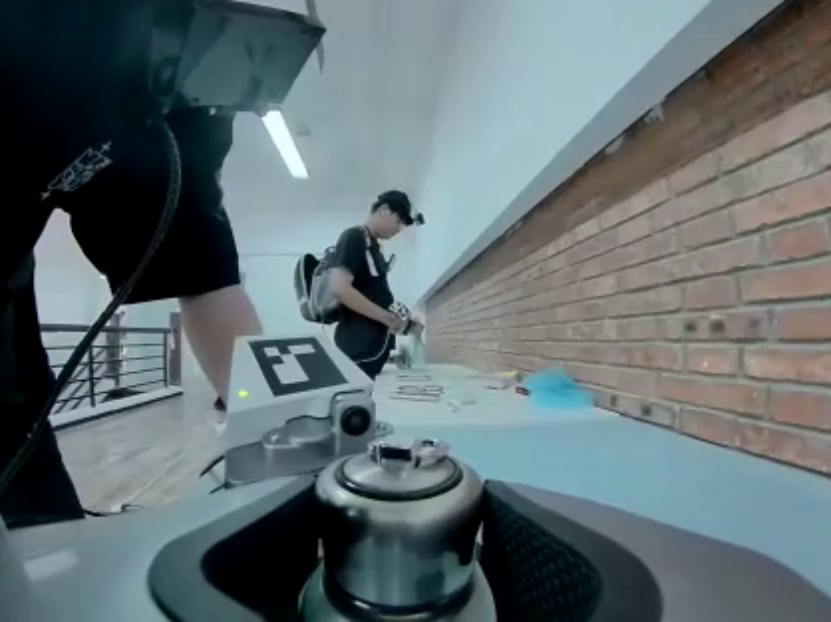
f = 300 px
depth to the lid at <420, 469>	3.4 inches.
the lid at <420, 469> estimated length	1.4 inches.
